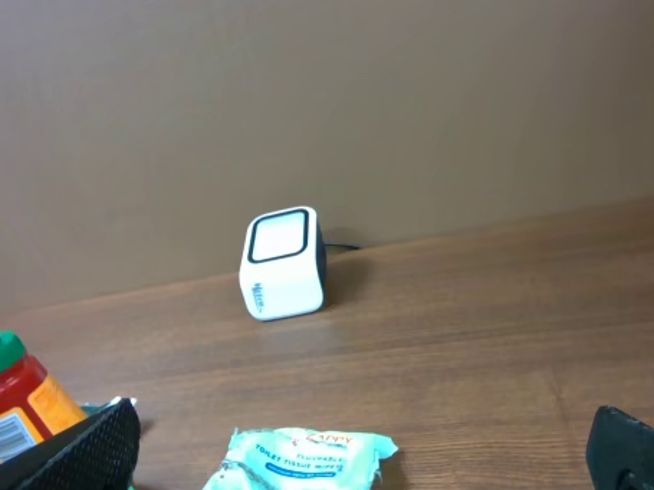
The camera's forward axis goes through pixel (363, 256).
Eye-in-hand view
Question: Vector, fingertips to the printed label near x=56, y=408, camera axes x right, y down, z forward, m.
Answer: [-0.189, 0.059, 0.190]

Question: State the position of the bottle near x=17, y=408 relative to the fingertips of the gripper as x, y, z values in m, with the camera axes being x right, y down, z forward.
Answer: [-0.198, 0.052, 0.170]

